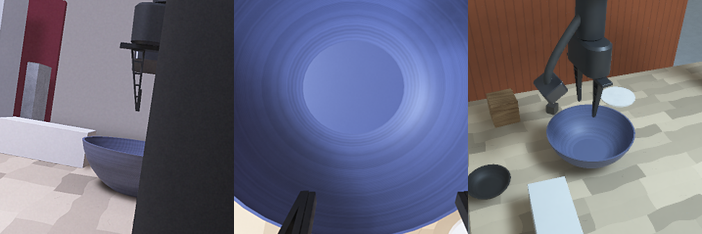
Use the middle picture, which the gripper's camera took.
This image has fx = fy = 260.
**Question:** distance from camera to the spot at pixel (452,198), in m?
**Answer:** Approx. 0.174 metres

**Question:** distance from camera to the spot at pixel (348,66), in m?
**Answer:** Approx. 0.182 metres

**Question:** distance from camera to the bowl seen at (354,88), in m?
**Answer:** Approx. 0.190 metres

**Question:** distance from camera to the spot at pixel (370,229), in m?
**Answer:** Approx. 0.187 metres

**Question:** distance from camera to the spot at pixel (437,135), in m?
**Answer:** Approx. 0.190 metres

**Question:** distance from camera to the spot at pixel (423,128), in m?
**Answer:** Approx. 0.196 metres

